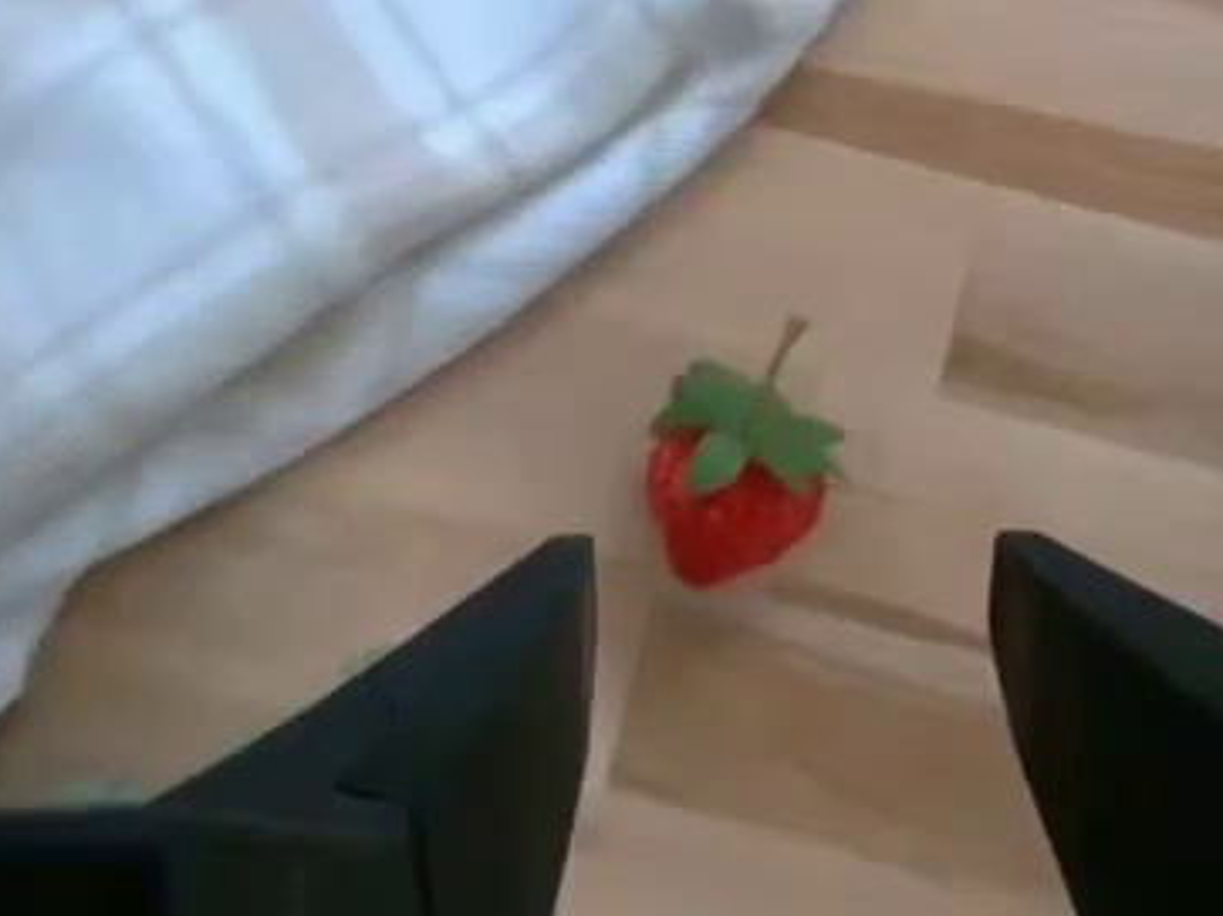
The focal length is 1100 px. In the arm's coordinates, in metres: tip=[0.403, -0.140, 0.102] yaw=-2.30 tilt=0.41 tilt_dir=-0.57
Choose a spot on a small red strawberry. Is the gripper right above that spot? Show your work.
Small red strawberry: at (744, 458)
Going straight down, the gripper lands at: (798, 518)
Error right in the image ≈ -0.009 m
Error up in the image ≈ 0.010 m
Image right, in the arm's axes = (cos(yaw), sin(yaw)) = (cos(-2.30), sin(-2.30)) = (-0.666, -0.746)
Image up, in the arm's axes = (-sin(yaw), cos(yaw)) = (0.746, -0.666)
Move = error right × image right + error up × image up = -0.009 × (-0.666, -0.746) + 0.010 × (0.746, -0.666) = (0.013, 0.000) m
New position = tip + move = (0.403, -0.140) + (0.013, 0.000) = (0.416, -0.140) m
Distance to move = √(0.013² + 0.000²) = 0.013 m
Lined up (within 0.02 m)? 0.013 < 0.02, so yes
